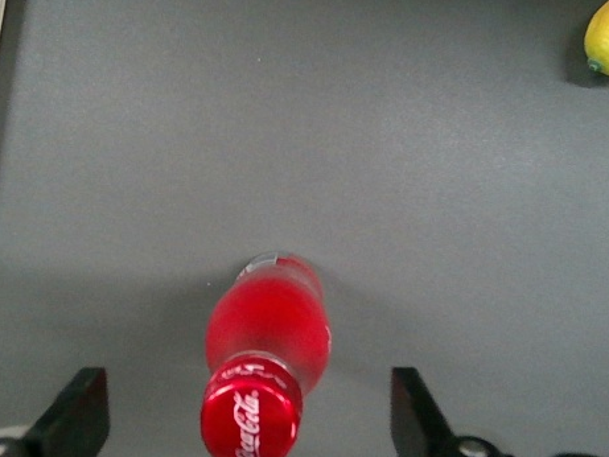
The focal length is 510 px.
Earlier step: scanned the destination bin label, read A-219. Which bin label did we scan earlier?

The scanned bin label was A-219.

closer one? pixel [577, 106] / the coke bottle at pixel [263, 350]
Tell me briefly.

The coke bottle at pixel [263, 350], I think.

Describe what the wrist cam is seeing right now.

A red Coca-Cola bottle sits between the two dark gripper fingers, with its cap towards the camera. A yellow, lemon-like item is partly cut off at the top right corner. The rest of the view is mostly empty.

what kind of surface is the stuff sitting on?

It's a plain, smooth grey surface.

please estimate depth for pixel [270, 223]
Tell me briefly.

0.316 m from the camera.

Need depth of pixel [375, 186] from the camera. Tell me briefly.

That's 0.317 m.

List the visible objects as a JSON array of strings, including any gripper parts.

["red Coca-Cola bottle", "yellow lemon-like item", "left gripper finger", "right gripper finger"]

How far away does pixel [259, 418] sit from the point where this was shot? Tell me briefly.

Close to 0.138 m.

